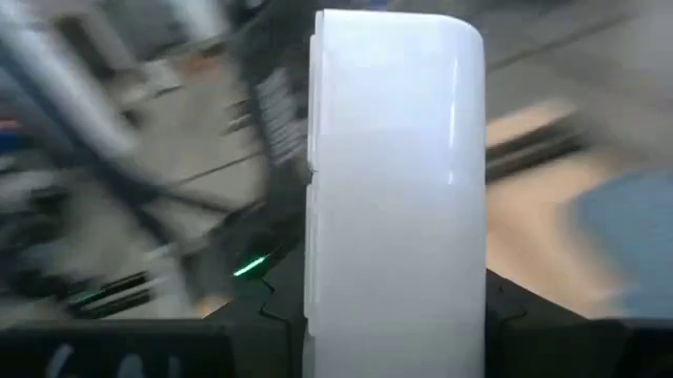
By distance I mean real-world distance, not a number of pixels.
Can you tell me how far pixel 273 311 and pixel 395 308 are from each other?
2.2cm

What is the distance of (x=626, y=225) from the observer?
380 mm

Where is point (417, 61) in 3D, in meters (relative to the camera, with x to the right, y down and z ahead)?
(0.016, -0.026, 0.067)

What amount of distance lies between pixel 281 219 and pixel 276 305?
309mm

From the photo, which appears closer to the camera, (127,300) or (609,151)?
(609,151)

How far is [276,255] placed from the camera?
34.6 cm

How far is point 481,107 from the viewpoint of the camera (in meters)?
0.07

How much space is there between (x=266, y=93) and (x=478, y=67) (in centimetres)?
30.3

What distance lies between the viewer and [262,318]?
0.189ft

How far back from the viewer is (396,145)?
0.214 feet

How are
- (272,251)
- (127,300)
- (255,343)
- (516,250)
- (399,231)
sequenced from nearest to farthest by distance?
(255,343) → (399,231) → (272,251) → (516,250) → (127,300)

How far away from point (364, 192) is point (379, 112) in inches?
0.62

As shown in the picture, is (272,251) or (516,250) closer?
(272,251)

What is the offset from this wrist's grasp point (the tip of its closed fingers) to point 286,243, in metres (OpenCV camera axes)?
(-0.063, 0.036, 0.246)

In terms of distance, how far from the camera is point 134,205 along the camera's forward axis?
51.1 centimetres

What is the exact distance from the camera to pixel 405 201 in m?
0.06

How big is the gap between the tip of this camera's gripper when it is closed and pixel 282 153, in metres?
0.27

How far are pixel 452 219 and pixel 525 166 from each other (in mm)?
585

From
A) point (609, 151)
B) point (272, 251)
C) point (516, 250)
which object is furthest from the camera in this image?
point (609, 151)

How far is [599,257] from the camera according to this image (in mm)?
407

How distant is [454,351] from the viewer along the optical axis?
0.204 feet

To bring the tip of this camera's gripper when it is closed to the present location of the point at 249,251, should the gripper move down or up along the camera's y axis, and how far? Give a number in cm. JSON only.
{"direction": "down", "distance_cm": 4.0}

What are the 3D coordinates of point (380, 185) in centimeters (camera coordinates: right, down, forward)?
(0.8, -0.1, 6.4)

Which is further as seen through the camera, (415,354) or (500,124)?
(500,124)

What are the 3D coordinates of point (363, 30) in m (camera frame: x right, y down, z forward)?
(0.005, -0.032, 0.068)

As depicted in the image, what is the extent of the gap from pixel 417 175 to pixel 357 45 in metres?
0.03

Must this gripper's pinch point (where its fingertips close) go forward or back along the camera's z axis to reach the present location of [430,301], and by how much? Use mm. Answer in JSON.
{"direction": "back", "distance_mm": 47}
